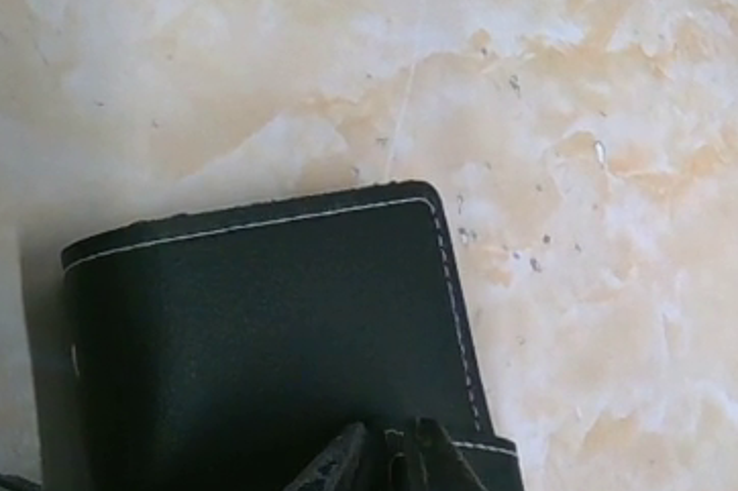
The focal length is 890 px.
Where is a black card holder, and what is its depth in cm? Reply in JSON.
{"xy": [264, 316], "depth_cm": 14.3}
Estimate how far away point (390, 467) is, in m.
0.15
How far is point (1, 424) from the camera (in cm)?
13.3
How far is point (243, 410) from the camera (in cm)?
14.0
